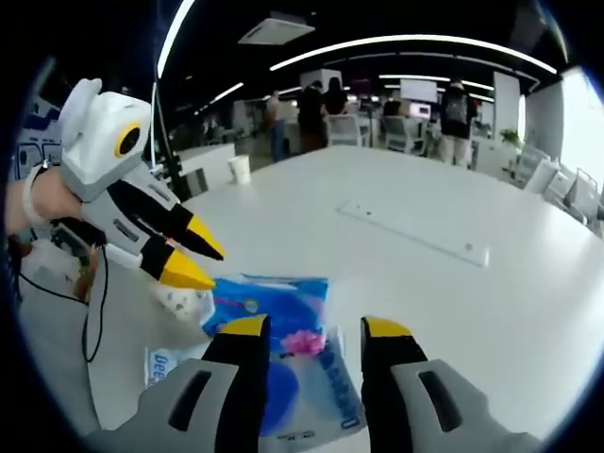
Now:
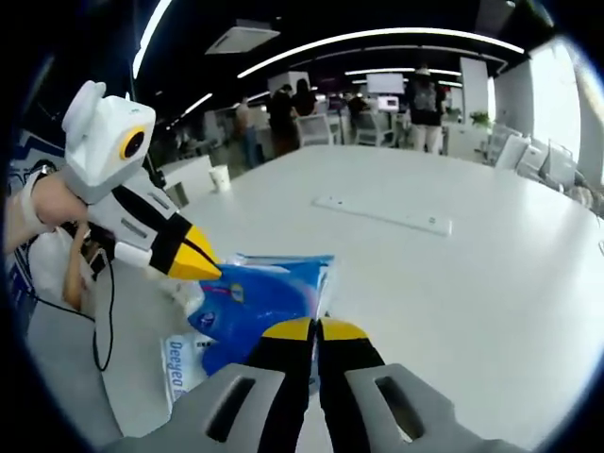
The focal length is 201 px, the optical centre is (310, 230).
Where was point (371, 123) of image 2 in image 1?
[401, 129]
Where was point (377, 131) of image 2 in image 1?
[407, 138]
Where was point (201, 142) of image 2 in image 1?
[228, 131]
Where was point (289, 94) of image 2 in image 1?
[320, 91]
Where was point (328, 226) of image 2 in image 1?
[353, 241]
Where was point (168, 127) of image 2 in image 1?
[196, 112]
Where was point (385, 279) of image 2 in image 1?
[412, 316]
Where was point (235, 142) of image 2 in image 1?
[263, 133]
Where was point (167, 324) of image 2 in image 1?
[156, 332]
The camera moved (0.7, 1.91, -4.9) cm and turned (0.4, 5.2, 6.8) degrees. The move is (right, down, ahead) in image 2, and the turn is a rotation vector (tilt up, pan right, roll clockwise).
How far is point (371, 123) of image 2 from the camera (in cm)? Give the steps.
Same point in image 1: (401, 129)
Lens distortion: too large to triangulate
Depth by eye ≈ 233.9 cm
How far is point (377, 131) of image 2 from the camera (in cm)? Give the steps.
Same point in image 1: (407, 138)
Lens distortion: too large to triangulate
Depth by eye ≈ 234.5 cm
